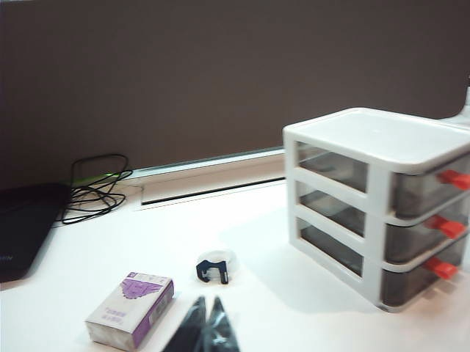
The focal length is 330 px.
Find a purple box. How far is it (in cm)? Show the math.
Location: (130, 311)
Edge pixels: (110, 294), (153, 325)
Size in the image = sqrt((153 - 110)**2 + (325 - 294)**2) = 53 px
Actual size ~ 5.5 cm
Depth = focal length * actual size / size in the image = 330 * 5.5 / 53 = 34.2 cm
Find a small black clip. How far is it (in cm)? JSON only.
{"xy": [212, 270], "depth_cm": 38.5}
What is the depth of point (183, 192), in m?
0.61
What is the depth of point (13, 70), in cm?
55.1
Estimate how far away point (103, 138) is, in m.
0.64
